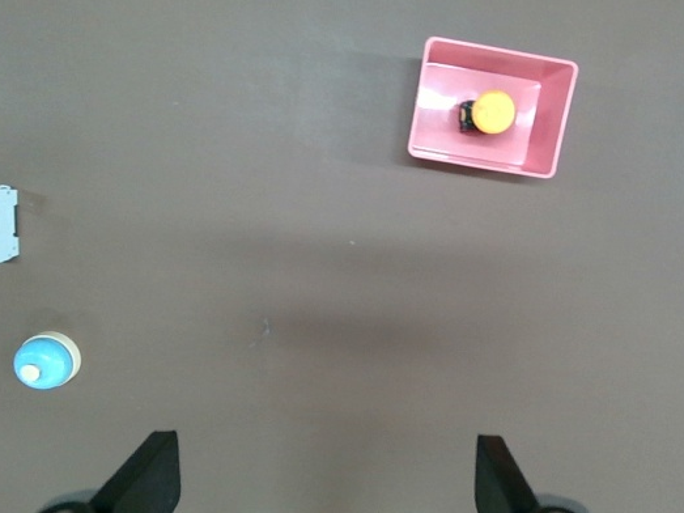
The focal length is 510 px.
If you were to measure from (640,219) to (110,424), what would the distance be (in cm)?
66.9

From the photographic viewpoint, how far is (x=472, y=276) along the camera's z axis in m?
0.575

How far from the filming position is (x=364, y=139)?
547 mm

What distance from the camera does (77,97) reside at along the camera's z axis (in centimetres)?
54.3

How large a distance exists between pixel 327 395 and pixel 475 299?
210 mm

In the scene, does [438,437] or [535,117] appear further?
[438,437]

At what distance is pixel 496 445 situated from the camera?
0.437ft

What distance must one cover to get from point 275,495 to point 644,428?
1.545ft

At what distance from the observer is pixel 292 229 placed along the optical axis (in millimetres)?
567

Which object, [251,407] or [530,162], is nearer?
[530,162]

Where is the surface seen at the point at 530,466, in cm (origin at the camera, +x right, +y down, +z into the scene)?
(23.8, 26.5, 62.2)

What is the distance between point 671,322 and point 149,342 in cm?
61.8

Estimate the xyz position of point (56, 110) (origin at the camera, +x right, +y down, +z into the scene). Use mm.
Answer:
(-300, -154, 546)

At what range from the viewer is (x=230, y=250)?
573 millimetres

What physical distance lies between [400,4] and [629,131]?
0.284 metres

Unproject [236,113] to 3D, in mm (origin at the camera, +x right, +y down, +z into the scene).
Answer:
(-112, -152, 544)

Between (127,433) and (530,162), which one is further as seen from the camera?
(127,433)

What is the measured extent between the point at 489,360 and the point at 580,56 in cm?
35.2

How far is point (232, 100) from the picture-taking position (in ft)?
1.775

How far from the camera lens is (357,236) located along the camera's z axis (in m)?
0.568

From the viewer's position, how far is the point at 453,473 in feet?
2.050
